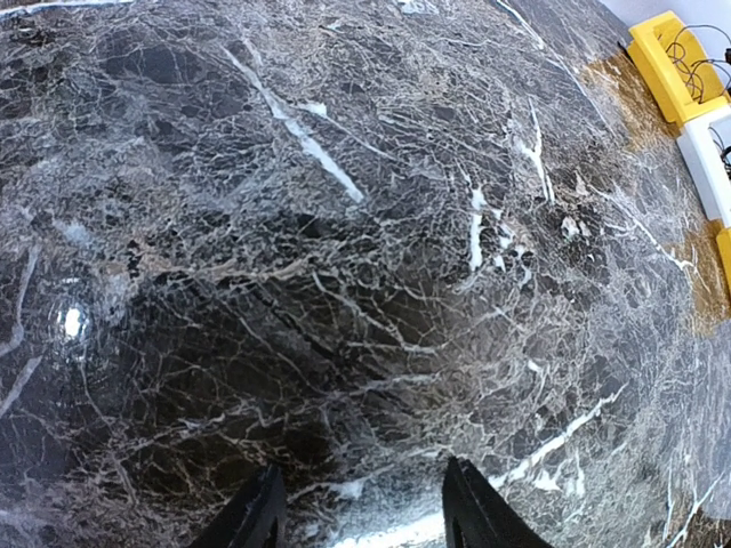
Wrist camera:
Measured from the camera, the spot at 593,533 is 15.4 cm away.
